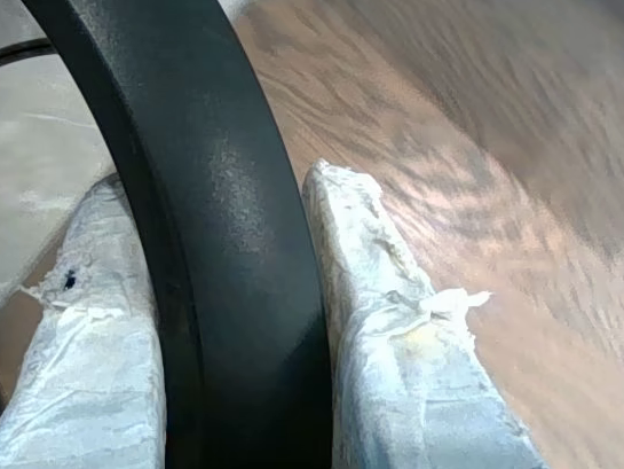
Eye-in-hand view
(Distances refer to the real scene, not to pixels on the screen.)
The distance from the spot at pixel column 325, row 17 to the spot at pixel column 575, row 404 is 0.499 m.
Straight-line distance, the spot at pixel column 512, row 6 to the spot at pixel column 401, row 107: 0.175 m.
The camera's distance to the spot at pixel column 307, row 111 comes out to 0.805 m.
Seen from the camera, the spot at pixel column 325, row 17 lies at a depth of 0.833 m.
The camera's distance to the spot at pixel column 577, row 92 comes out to 0.897 m.
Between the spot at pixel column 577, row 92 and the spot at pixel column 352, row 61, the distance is 0.259 m.
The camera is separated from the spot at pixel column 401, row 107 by 0.846 m.
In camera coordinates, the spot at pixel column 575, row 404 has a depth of 0.862 m.
